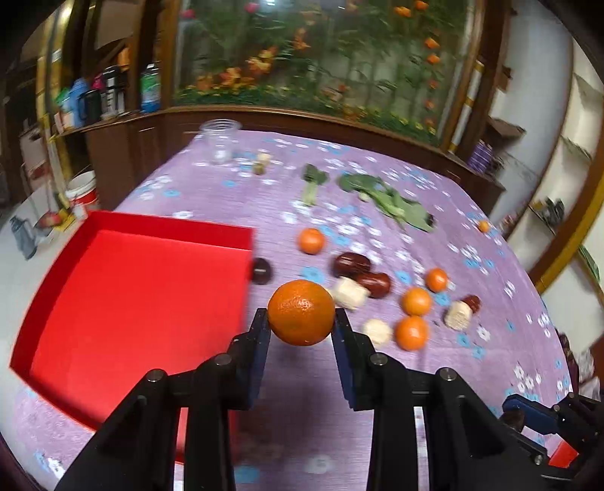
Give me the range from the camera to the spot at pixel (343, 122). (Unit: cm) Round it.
around 113 cm
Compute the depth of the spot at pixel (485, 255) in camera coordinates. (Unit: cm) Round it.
around 37 cm
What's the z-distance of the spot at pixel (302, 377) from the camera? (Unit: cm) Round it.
around 18 cm
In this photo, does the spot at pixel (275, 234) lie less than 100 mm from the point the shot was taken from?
no
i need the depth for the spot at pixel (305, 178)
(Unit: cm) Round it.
around 43 cm
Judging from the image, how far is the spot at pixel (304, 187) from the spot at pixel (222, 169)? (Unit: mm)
around 169 mm
